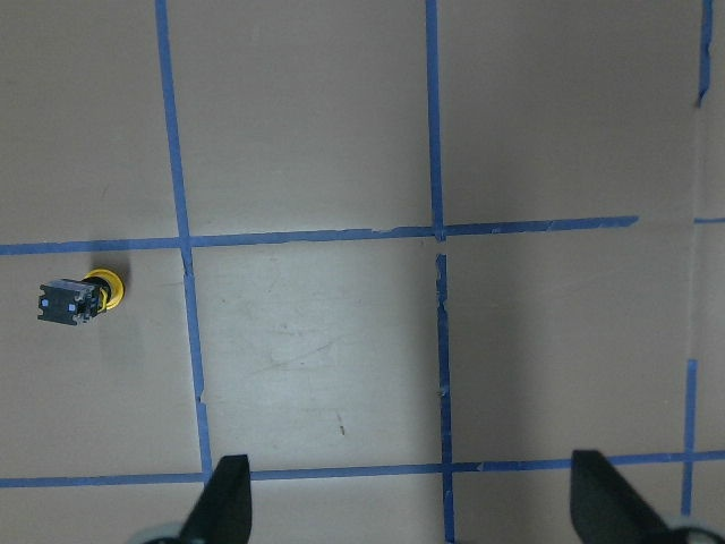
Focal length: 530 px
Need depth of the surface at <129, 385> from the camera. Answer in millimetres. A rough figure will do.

520

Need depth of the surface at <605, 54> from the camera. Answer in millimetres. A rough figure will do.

471

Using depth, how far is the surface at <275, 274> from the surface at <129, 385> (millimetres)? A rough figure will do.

185

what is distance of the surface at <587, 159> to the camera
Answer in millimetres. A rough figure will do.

485

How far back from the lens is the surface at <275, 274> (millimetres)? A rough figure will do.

503

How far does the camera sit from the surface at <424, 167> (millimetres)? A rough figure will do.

487

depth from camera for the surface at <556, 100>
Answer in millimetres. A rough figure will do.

477

